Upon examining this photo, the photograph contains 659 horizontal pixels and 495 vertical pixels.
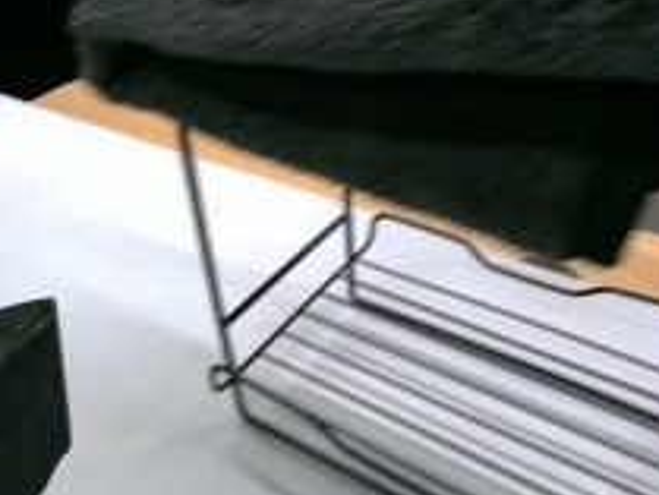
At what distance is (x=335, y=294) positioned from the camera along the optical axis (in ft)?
1.37

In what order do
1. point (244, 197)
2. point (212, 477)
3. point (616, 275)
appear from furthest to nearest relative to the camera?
point (244, 197), point (616, 275), point (212, 477)

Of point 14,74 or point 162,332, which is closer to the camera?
point 162,332

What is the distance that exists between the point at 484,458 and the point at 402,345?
8.3 cm

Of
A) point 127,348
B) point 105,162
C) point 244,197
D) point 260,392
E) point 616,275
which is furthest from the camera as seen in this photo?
point 105,162

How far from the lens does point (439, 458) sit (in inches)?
12.71

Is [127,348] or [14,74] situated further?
[14,74]

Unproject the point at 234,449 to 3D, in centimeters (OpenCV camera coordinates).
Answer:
(-4.7, 9.9, 33.2)

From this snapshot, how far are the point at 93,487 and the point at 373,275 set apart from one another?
204 millimetres

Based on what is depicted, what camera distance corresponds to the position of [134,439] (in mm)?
338

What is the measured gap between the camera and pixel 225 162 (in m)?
0.58

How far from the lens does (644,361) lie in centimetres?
36.3

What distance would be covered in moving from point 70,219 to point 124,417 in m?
0.20

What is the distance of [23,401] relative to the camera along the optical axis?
7.7 centimetres

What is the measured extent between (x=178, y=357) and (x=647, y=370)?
253 millimetres

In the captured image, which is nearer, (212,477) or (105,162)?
(212,477)

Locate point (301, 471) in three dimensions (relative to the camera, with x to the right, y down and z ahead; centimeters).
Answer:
(-1.4, 10.6, 31.9)

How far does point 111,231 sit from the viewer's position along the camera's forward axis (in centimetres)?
48.4

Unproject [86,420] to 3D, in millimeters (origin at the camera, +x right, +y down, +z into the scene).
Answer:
(-126, 90, 349)

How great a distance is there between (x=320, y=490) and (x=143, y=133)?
16.33 inches

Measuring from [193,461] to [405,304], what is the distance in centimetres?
15.5

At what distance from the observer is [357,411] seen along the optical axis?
34.7cm

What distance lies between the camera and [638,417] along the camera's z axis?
0.34m
